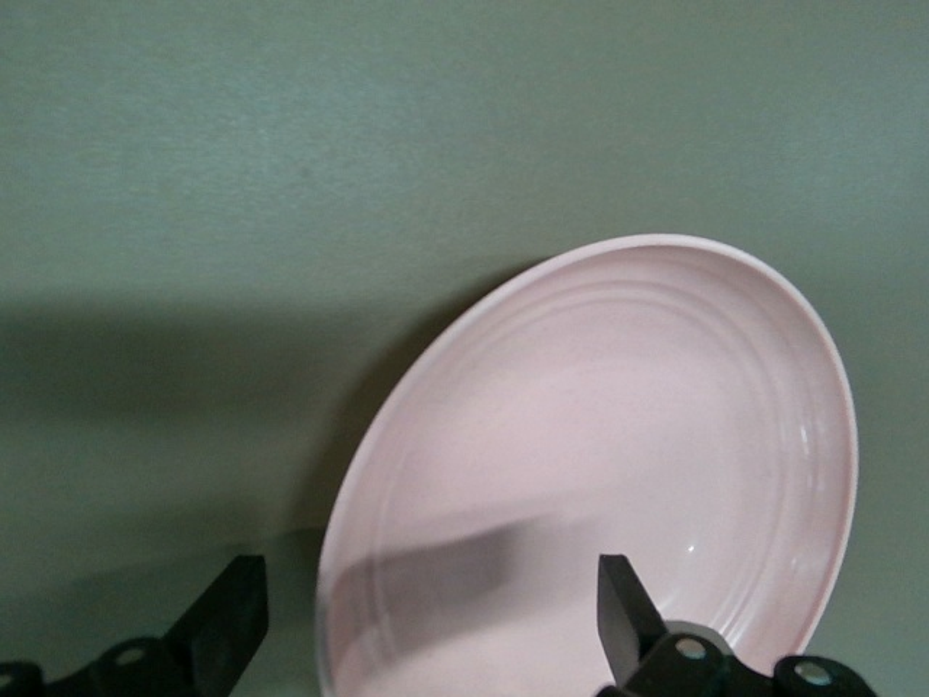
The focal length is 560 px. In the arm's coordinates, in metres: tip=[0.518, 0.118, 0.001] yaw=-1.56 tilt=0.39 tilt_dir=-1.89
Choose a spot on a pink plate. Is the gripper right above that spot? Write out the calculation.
Pink plate: pixel (640, 400)
Going straight down, the gripper lands at: (426, 554)
Error right in the image ≈ 0.078 m
Error up in the image ≈ 0.039 m
Image right, in the arm's axes = (cos(yaw), sin(yaw)) = (cos(-1.56), sin(-1.56)) = (0.011, -1.000)
Image up, in the arm's axes = (-sin(yaw), cos(yaw)) = (1.000, 0.011)
Move = error right × image right + error up × image up = 0.078 × (0.011, -1.000) + 0.039 × (1.000, 0.011) = (0.040, -0.078) m
Goal = tip + move = (0.518, 0.118) + (0.040, -0.078) = (0.558, 0.040) m
Distance to move = √(0.040² + (-0.078)²) = 0.088 m
Lined up (within 0.02 m)? 0.088 ≥ 0.02, so no
